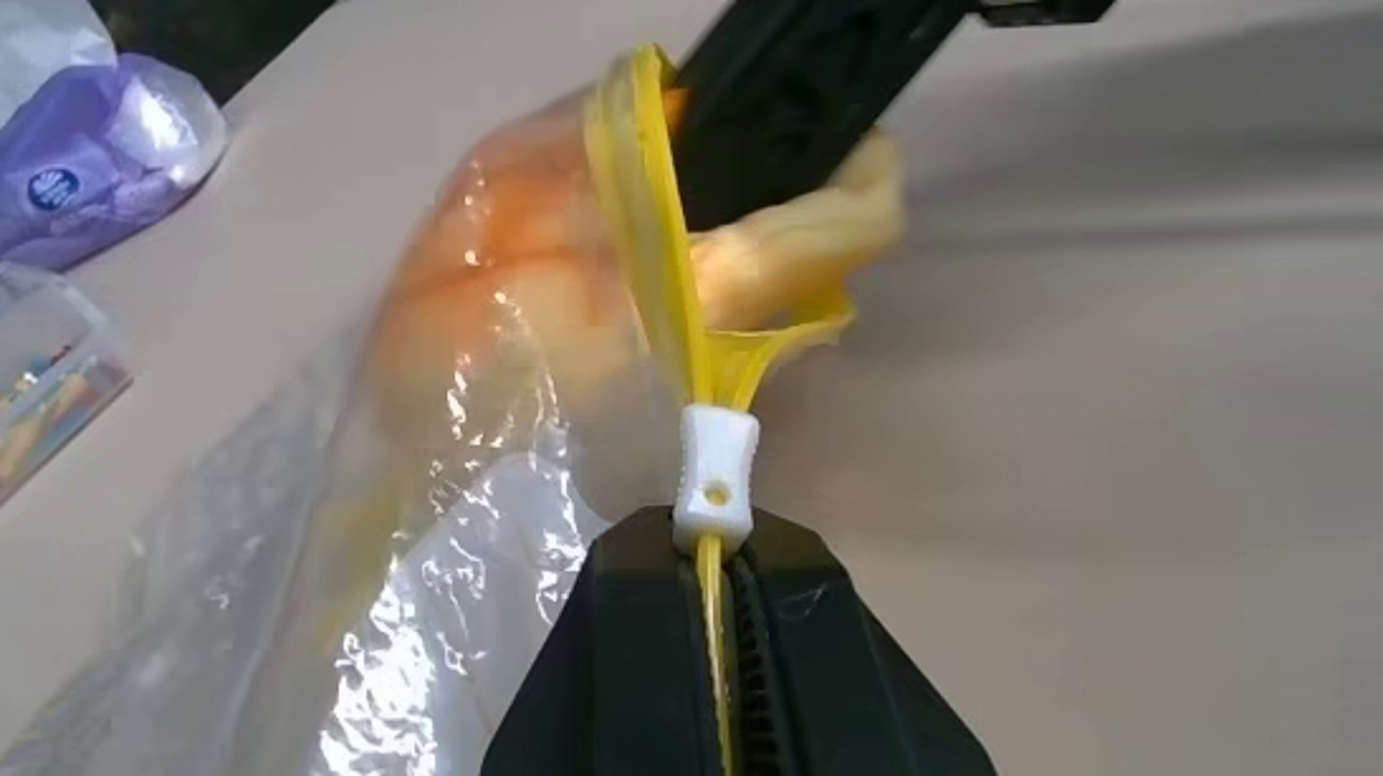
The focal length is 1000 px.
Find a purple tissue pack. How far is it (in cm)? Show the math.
Location: (72, 168)
Edges: (30, 97), (150, 227)
Apparent size = √((150 − 30)² + (227 − 97)²) = 177 px
Real size ≈ 8.5 cm
Distance from the camera = focal length × real size ÷ apparent size = 1000 × 8.5 ÷ 177 = 48.0 cm
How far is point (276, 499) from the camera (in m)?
0.26
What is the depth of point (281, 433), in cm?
28.2
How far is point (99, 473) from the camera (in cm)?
33.1
